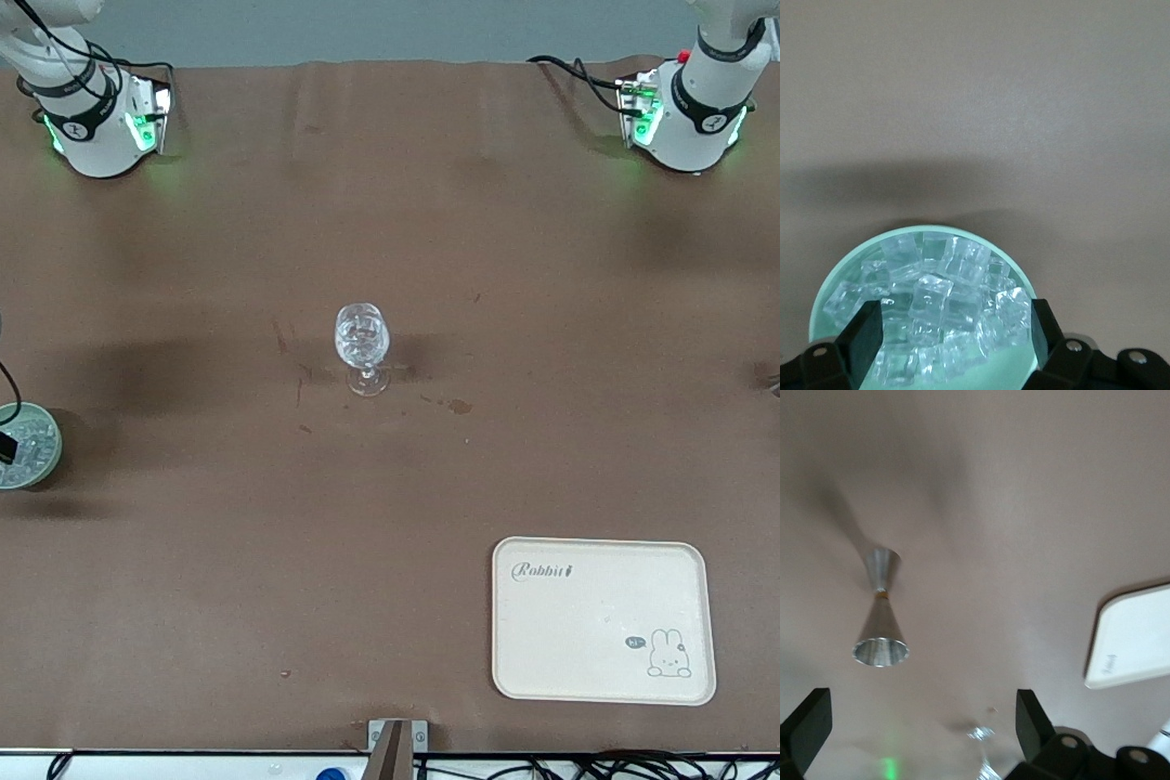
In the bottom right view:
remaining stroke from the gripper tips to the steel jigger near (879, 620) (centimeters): 12
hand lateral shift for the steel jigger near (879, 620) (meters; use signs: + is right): -0.05
